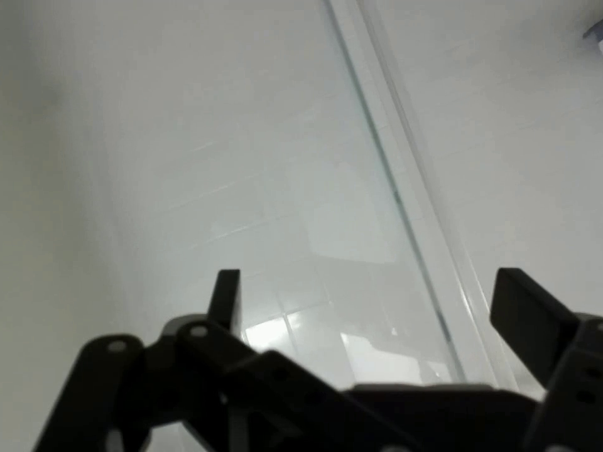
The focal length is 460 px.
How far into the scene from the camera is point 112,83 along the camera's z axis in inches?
44.43

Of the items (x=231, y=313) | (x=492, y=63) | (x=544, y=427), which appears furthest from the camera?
(x=492, y=63)

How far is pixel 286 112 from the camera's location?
106.9 centimetres

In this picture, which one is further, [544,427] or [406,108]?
[406,108]

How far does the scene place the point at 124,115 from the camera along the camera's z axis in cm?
112.5

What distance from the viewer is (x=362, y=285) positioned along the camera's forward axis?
1050 mm

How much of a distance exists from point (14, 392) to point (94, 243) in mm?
378

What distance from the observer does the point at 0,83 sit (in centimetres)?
114.6

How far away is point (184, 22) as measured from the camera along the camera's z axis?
1.104 meters

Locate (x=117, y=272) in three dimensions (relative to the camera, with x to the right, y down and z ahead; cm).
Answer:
(-45.7, 11.6, 112.5)

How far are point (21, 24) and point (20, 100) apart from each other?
0.192 meters

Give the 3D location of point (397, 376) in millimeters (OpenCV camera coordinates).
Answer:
(216, 340, 1043)

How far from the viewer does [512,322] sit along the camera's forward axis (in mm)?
151

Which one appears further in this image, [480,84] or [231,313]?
[480,84]

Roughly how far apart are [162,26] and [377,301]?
2.732 feet

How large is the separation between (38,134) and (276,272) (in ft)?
2.306

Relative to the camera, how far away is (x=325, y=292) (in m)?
1.061

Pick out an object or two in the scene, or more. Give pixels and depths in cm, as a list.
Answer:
- door (259, 238): 108.1 cm
